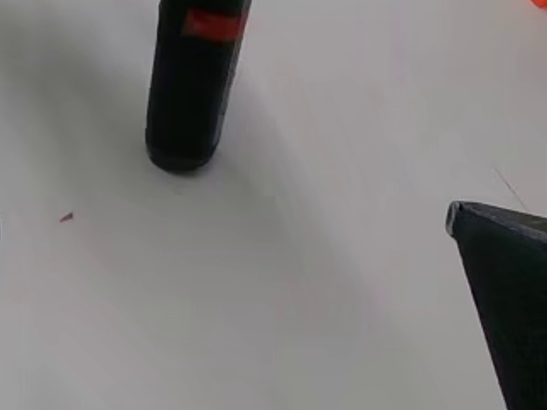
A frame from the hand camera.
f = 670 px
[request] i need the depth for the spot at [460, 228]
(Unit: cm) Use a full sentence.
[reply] Measured from the camera, the spot at [460, 228] is 10.9 cm away.
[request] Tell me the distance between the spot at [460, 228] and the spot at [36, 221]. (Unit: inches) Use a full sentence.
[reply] The distance separating the spot at [460, 228] and the spot at [36, 221] is roughly 7.3 in.
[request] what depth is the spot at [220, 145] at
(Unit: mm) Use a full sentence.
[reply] The spot at [220, 145] is at a depth of 304 mm.
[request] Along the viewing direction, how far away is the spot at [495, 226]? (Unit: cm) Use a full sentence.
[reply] In camera coordinates, the spot at [495, 226] has a depth of 9.8 cm.
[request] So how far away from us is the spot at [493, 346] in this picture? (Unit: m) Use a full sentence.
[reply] In camera coordinates, the spot at [493, 346] has a depth of 0.100 m.
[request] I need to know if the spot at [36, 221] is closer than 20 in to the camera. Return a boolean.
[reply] true
